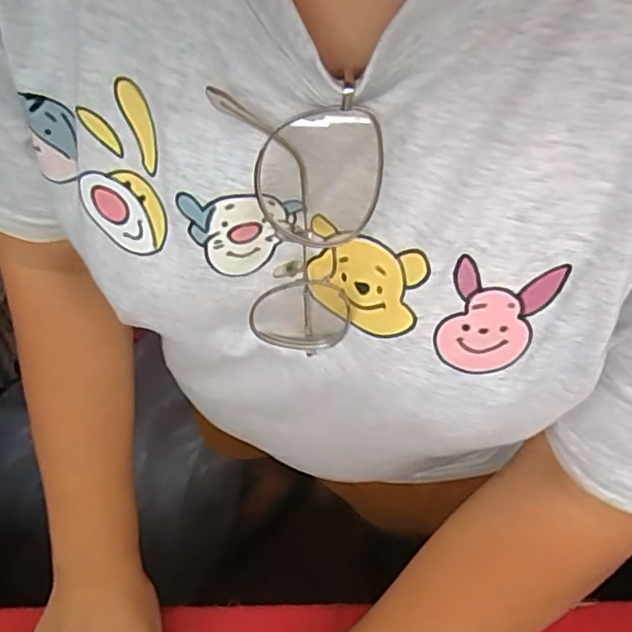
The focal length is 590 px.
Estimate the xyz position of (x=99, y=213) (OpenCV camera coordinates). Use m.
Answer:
(-0.100, -0.047, 0.274)

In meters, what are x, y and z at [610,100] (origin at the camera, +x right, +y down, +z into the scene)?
(0.089, -0.065, 0.179)

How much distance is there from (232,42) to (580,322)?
0.159 m

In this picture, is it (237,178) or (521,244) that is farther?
(237,178)

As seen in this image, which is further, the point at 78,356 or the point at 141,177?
the point at 78,356

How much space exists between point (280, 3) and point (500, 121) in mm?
78

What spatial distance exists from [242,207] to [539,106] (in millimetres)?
119

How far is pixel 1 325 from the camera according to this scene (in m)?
1.399

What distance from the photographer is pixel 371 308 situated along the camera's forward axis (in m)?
0.250

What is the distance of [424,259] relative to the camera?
0.727 ft

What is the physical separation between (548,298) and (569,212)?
0.117 feet

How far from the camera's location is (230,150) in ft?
0.761

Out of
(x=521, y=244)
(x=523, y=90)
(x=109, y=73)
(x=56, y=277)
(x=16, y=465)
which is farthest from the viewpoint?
(x=16, y=465)

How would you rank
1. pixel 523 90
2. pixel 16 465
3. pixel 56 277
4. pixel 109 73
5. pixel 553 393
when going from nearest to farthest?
pixel 523 90 → pixel 109 73 → pixel 553 393 → pixel 56 277 → pixel 16 465

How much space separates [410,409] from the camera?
0.274 metres

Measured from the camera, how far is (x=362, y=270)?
0.807 feet

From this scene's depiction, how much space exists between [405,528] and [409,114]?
2.116 feet

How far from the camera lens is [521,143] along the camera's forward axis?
18.8 cm

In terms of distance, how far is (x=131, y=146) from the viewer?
24.8cm

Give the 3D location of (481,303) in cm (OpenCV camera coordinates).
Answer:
(6.2, -0.5, 22.3)

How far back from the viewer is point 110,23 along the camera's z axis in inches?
8.58

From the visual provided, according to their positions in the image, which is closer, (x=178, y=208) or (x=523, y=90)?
(x=523, y=90)

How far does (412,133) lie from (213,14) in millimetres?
79
